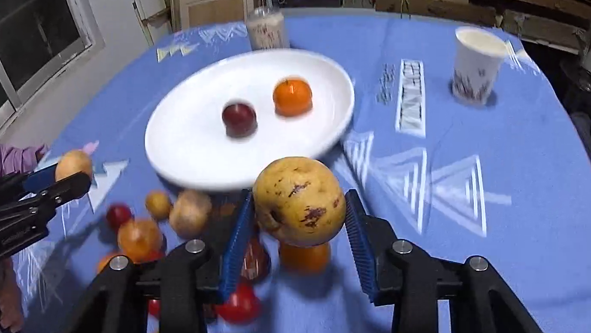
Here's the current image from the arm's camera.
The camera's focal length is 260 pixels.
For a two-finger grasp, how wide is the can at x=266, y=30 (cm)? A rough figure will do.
Around 6 cm, I'd say.

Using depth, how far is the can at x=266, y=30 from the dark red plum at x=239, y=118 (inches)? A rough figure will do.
7 in

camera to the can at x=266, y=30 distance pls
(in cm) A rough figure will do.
Approximately 38 cm.

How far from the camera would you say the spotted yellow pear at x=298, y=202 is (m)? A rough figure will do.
The spotted yellow pear at x=298, y=202 sits about 0.10 m away.

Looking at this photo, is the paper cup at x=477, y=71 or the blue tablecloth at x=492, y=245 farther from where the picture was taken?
The paper cup lies farther out.

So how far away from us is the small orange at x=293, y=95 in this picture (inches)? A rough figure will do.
Its depth is about 11 in.

